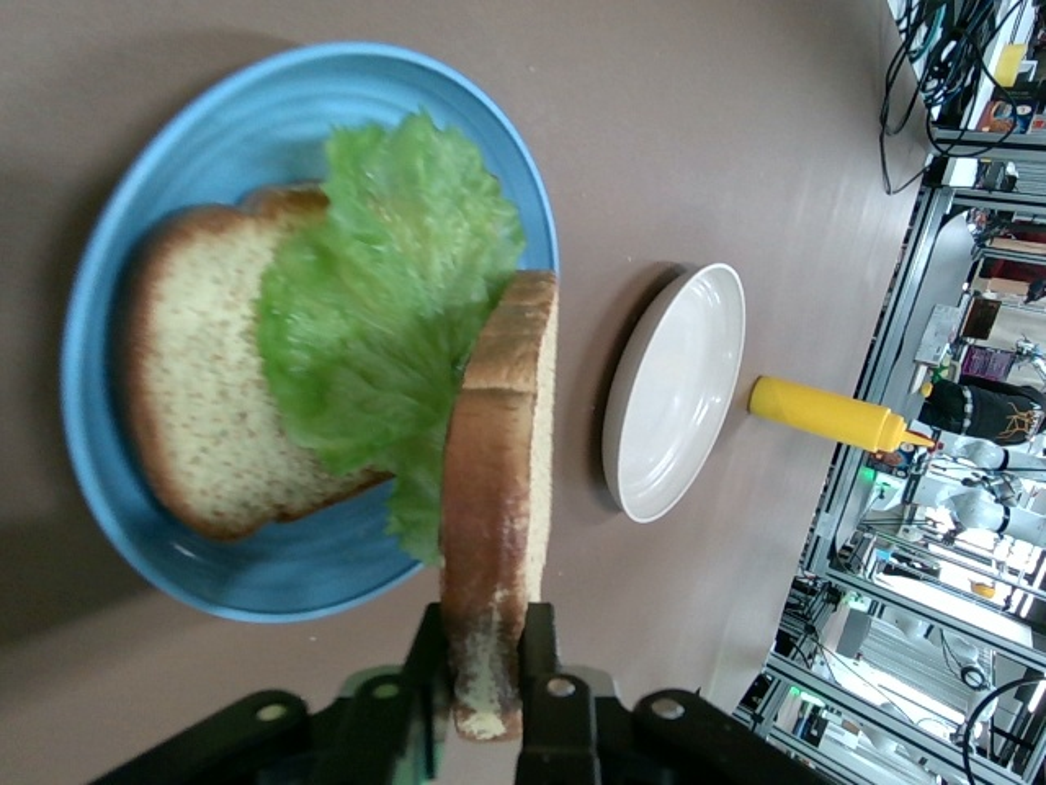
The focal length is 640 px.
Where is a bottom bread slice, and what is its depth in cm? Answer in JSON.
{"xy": [196, 409], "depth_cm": 18.0}
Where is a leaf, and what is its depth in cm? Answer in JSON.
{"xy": [384, 327], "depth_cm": 19.2}
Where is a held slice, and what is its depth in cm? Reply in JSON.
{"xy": [499, 489], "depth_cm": 12.2}
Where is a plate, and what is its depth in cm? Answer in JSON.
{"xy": [107, 295], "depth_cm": 15.8}
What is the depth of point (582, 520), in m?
0.460
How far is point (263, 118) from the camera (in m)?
0.182
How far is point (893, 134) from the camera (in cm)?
90.2
